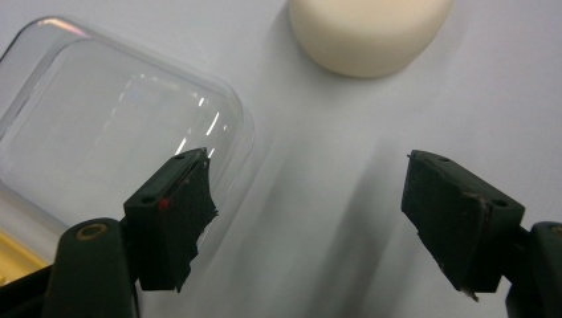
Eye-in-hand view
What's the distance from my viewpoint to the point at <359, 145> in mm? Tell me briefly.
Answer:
132 millimetres.
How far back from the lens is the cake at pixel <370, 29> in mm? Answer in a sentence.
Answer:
It's about 103 millimetres away.
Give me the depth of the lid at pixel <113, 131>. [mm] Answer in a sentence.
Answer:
It's about 152 millimetres away.
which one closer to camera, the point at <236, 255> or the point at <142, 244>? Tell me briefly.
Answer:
Going with the point at <142, 244>.
